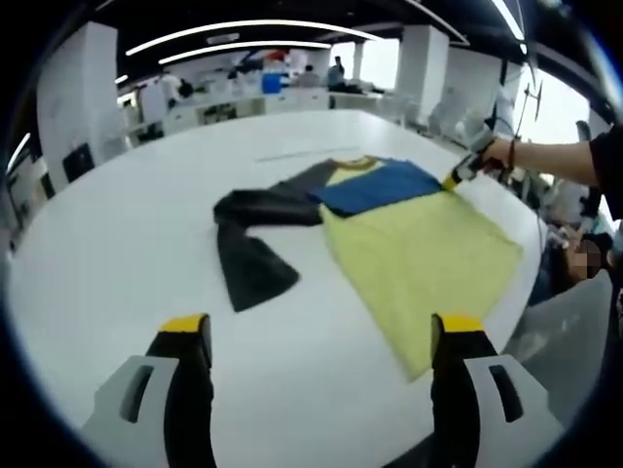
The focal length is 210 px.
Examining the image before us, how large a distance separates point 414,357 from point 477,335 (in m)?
0.121

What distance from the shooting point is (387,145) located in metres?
0.611

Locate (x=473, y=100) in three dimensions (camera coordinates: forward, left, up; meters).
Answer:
(2.807, -3.244, 2.695)

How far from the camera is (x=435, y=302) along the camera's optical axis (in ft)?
0.672

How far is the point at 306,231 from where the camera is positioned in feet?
0.938

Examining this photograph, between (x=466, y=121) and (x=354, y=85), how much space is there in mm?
2663

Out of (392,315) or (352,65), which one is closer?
(392,315)

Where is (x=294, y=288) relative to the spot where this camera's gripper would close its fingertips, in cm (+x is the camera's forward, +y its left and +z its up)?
(9.4, 2.5, -1.3)

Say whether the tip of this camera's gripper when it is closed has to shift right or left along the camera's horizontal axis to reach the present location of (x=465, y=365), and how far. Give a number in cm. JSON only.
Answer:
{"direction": "right", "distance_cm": 5.9}

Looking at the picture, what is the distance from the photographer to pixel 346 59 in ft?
15.050

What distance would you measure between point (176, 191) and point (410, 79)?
4.777 metres

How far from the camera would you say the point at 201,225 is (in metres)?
0.283

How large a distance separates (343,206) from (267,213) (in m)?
0.117

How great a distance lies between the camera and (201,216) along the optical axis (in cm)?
29.9

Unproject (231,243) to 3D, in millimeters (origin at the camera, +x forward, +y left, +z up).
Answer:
(244, 111, -18)

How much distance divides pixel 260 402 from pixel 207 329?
0.103 meters

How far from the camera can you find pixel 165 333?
0.067 metres

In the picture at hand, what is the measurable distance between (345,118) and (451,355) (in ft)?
3.277

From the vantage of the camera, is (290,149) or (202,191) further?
(290,149)

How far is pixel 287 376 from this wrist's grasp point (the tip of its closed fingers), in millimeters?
85

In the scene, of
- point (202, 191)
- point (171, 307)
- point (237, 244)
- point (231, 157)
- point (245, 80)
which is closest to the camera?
point (171, 307)

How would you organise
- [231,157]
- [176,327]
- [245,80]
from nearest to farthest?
[176,327] < [231,157] < [245,80]

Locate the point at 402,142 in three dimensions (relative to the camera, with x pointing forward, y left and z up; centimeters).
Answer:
(66.0, -29.9, 31.0)

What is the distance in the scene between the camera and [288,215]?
0.292 metres

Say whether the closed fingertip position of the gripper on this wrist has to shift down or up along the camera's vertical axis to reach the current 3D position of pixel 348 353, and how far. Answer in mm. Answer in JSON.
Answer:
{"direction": "down", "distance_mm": 64}

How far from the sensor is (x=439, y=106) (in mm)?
3252

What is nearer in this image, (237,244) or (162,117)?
(237,244)
